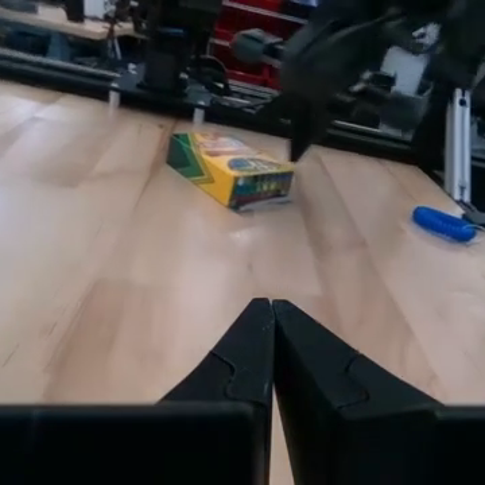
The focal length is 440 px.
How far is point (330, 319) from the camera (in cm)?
25.2
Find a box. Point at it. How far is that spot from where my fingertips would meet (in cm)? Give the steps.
Where the fingertips would meet: at (273, 323), depth ≈ 11.0 cm
Box: at (231, 169), depth ≈ 35.4 cm
Forward = object depth − fingertip depth = 35.4 − 11.0 = 24.4 cm
Right of the fingertips ≈ -1.1 cm
Down from the fingertips ≈ -8.2 cm
Total distance = √(forward² + right² + down²) = √(24.4² + (-1.1)² + (-8.2)²) = 25.8 cm
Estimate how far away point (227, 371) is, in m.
0.07
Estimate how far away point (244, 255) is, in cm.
29.5
